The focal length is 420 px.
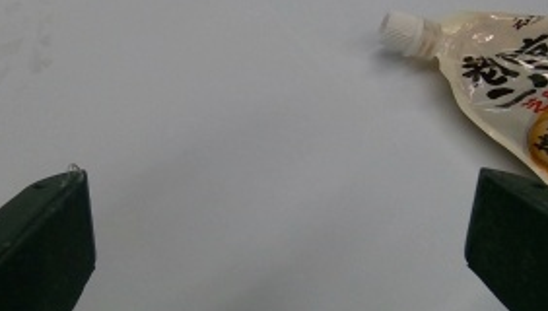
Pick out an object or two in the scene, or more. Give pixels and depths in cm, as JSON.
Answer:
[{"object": "spouted pouch", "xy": [547, 105], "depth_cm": 18.7}]

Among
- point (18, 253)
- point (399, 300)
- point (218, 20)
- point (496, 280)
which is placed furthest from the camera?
point (218, 20)

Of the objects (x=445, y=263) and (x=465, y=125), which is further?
(x=465, y=125)

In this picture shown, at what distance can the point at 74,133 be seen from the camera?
0.198 meters

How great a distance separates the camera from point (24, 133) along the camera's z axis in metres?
0.198

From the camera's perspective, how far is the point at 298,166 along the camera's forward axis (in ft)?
0.611

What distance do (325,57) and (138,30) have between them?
0.112 metres

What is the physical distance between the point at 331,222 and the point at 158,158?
0.082m

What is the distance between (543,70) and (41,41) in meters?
0.267

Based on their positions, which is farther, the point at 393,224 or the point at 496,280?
the point at 393,224

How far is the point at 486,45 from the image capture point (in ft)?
0.734

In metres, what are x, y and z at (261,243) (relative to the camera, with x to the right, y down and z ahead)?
(-0.005, 0.034, 0.163)

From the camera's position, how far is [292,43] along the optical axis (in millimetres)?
238

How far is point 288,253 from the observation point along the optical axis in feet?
0.529

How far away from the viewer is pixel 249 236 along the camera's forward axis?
6.50 inches

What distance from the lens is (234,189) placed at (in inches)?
7.03

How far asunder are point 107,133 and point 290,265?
0.108 meters

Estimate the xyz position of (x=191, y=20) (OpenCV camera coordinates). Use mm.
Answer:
(-50, -81, 252)
